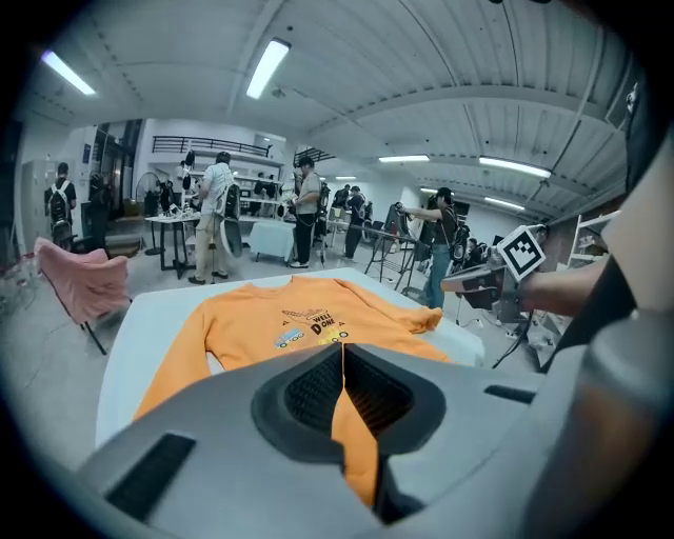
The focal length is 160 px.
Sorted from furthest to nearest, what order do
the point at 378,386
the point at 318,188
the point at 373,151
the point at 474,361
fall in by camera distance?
the point at 373,151
the point at 318,188
the point at 474,361
the point at 378,386

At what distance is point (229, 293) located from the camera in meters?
0.35

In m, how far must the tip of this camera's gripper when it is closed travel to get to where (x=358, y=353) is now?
0.02

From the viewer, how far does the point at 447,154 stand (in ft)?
8.90

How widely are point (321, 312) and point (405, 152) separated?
14.625 feet

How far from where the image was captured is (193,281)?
1.49 m

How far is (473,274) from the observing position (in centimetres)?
23.1

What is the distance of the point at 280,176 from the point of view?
10.932ft

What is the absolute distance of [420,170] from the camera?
405.7 cm

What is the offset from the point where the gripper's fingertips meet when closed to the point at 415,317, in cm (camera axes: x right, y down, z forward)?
(19.4, 8.5, 27.9)

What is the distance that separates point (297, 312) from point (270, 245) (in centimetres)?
227.2

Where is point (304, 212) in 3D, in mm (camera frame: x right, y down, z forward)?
(-510, -789, 2232)

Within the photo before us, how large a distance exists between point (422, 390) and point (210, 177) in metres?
2.09

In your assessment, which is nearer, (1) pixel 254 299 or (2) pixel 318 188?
(1) pixel 254 299

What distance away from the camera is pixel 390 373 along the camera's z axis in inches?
2.81

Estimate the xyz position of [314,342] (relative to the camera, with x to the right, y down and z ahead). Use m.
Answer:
(-0.050, 0.151, 0.291)

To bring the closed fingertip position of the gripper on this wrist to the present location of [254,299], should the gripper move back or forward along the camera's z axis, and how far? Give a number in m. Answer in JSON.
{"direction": "forward", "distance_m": 0.263}

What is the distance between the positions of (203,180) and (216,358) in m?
1.88

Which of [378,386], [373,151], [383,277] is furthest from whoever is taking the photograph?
[373,151]

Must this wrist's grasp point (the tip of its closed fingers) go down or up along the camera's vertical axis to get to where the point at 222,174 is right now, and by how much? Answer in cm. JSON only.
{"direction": "up", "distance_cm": 104.3}

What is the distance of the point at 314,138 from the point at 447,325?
4.39 metres

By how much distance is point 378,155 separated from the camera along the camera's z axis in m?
3.85

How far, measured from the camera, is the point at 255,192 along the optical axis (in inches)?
107.26

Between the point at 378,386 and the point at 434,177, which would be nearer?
the point at 378,386

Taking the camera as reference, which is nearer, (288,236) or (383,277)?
(288,236)

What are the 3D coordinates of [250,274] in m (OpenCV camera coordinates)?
(-1.263, 0.120, 2.064)
